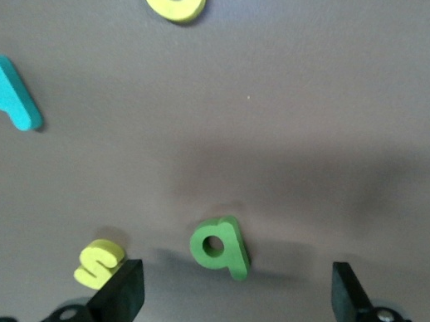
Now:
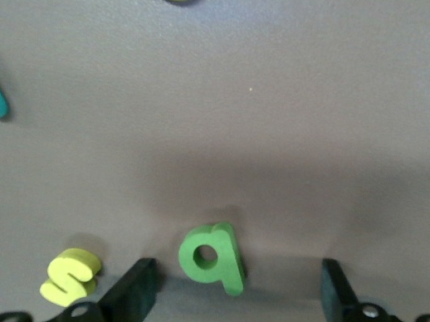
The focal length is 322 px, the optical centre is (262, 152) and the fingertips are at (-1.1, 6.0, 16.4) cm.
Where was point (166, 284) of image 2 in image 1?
[180, 270]
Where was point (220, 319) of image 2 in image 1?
[229, 300]
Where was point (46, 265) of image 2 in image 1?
[78, 254]
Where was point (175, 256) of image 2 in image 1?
[187, 246]
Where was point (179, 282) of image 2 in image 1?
[192, 268]
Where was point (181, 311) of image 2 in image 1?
[194, 294]
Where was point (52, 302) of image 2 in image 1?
[84, 285]
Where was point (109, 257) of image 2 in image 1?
[130, 247]
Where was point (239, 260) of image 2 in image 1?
[244, 249]
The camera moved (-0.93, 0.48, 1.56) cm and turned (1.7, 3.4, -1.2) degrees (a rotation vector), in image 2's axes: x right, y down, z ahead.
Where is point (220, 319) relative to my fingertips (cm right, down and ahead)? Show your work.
In image 1: (229, 300)
Lens distortion: small
Corrected for the turn = (229, 300) rotated by (-1.7, -3.4, 1.2) degrees = (206, 312)
Parallax in x = 206 - 220 = -14 px
Pixels from centre = 206 - 262 = -56 px
Depth = (focal length * move right - pixels from centre * move ahead) / parallax = (322 * (-0.93) - (-56) * 1.56) / (-14) = (-299.46 - (-87.36)) / (-14) = -212.1 / (-14) = 15.2 cm
Right of the camera = (x - centre x) * depth / focal length = (220 - 262) * 15.2 / 322 = -2.0 cm
Down from the camera = (y - centre y) * depth / focal length = (319 - 152) * 15.2 / 322 = 7.9 cm
From the fingertips = (right, down, depth) - fingertips = (-2.0, 7.9, 15.2) - (-1.1, 6.0, 16.4) = (-0.9, 1.9, -1.2) cm
Between the fingers? maybe
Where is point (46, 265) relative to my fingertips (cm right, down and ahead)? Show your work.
In image 1: (78, 254)
Lens distortion: small
Corrected for the turn = (78, 254) rotated by (-1.7, -3.4, 1.2) degrees = (47, 264)
Parallax in x = 47 - 46 = 1 px, too small to triangulate
Estimated depth: about 14.5 cm
Right of the camera = (x - centre x) * depth / focal length = (46 - 262) * 14.5 / 322 = -9.7 cm
Down from the camera = (y - centre y) * depth / focal length = (265 - 152) * 14.5 / 322 = 5.1 cm
From the fingertips = (right, down, depth) - fingertips = (-9.7, 5.1, 14.5) - (-1.1, 6.0, 16.4) = (-8.6, -0.9, -1.9) cm
Between the fingers? no
